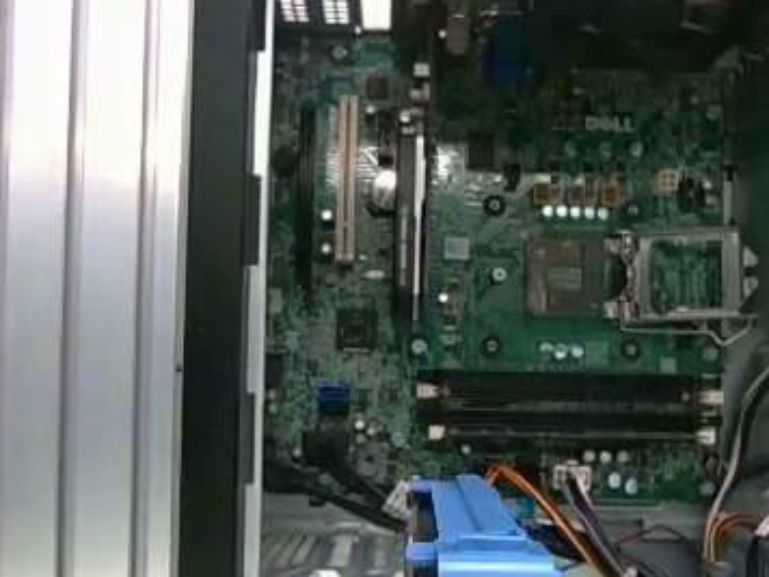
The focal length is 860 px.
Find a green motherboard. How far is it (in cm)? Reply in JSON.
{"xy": [575, 253], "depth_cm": 45.8}
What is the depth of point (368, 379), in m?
0.453
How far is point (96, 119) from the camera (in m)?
0.470
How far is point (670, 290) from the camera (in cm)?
46.0
